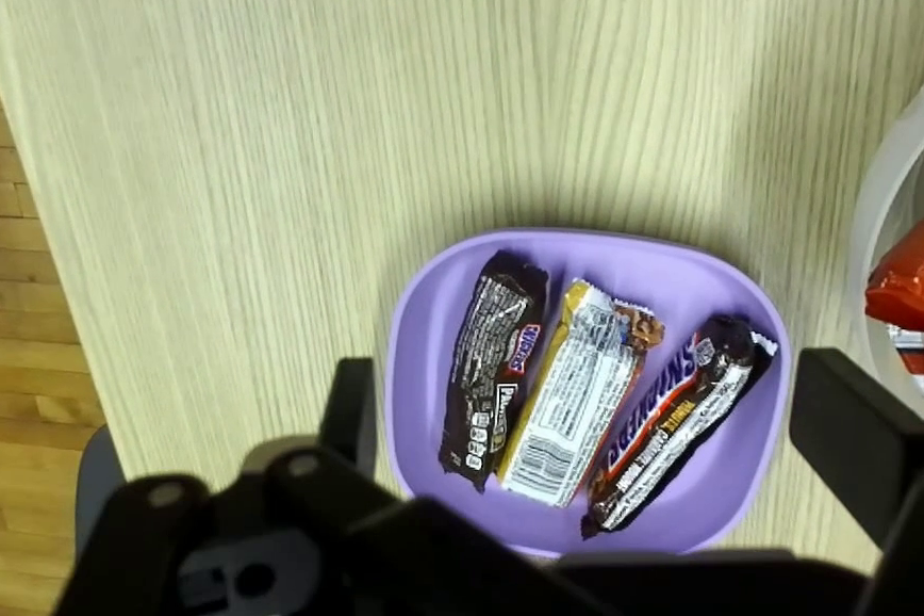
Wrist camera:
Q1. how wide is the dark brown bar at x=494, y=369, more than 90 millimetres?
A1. No

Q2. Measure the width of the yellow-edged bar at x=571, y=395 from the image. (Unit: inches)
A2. roughly 1.6 inches

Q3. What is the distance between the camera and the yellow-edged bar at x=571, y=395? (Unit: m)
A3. Maybe 0.370 metres.

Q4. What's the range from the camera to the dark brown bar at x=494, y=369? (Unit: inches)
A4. That's 14.7 inches.

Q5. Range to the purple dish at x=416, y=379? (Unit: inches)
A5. 15.9 inches.

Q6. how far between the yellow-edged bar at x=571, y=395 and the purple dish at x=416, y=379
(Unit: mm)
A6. 82 millimetres or so.

